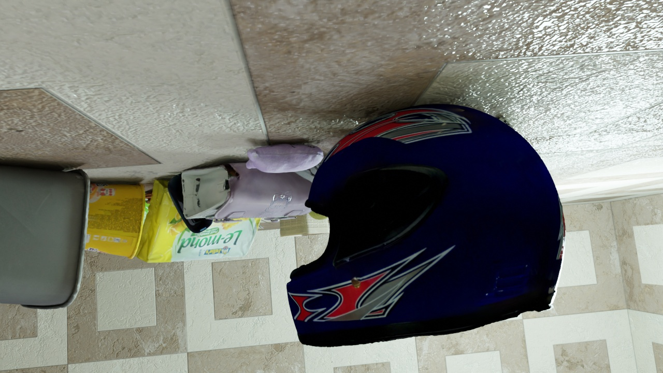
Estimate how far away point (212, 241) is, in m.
0.882
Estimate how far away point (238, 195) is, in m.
0.749
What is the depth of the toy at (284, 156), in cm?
65.3
